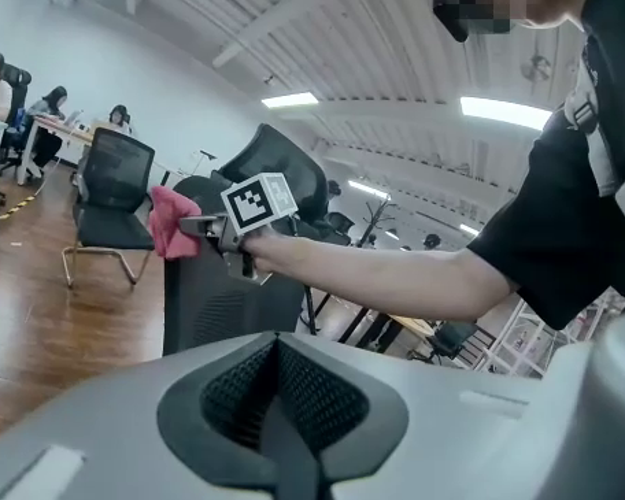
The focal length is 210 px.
the spot at pixel x=255, y=303 depth estimate: 0.53 metres
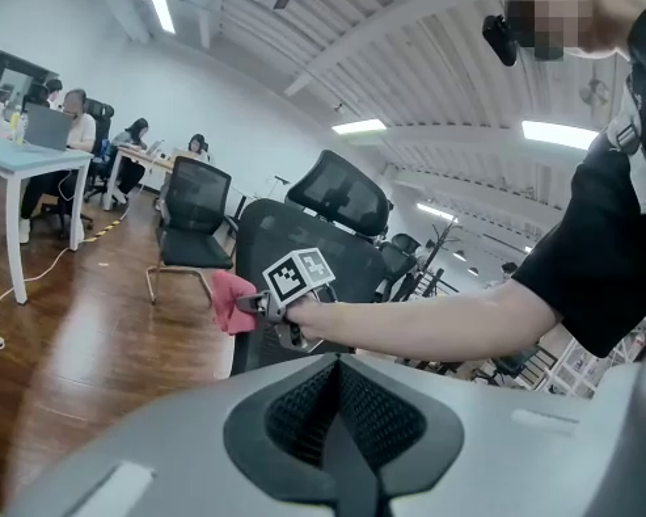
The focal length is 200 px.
the spot at pixel x=203, y=180 depth estimate: 1.40 metres
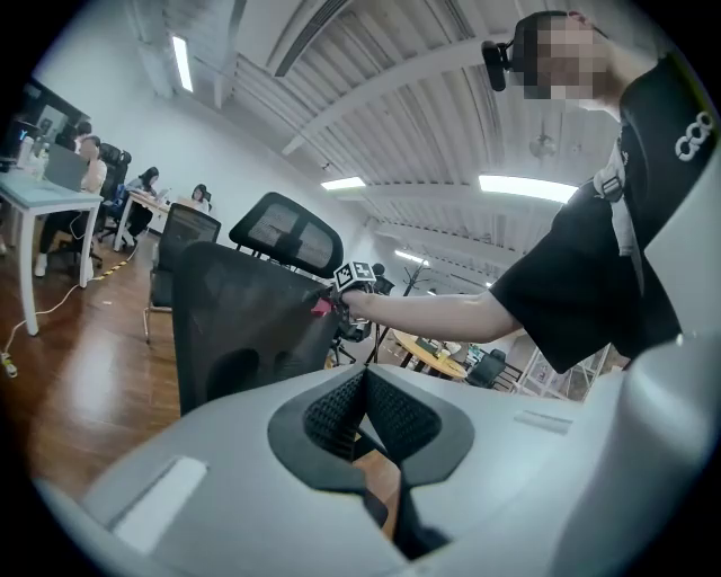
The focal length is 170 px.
the spot at pixel x=334, y=147 depth estimate: 2.58 metres
